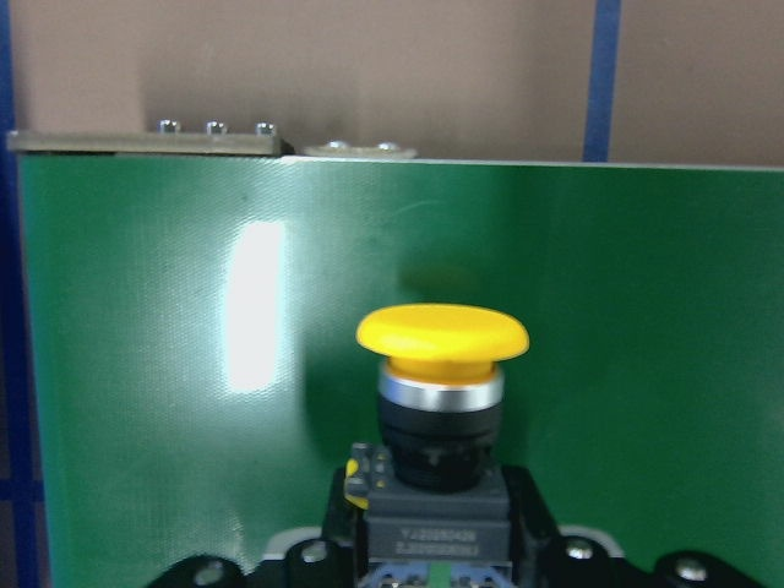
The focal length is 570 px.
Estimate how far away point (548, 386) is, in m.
0.175
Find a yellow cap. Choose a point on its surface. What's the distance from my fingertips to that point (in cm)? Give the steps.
Where the fingertips would meet: pixel (439, 500), depth ≈ 16.0 cm
Yellow cap: pixel (445, 343), depth ≈ 13.5 cm
Forward = object depth − fingertip depth = 13.5 − 16.0 = -2.5 cm
Right of the fingertips ≈ -0.1 cm
Down from the fingertips ≈ -4.6 cm
Total distance = √(forward² + right² + down²) = √((-2.5)² + (-0.1)² + (-4.6)²) = 5.2 cm
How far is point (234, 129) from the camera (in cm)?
22.9
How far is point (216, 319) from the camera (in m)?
0.172
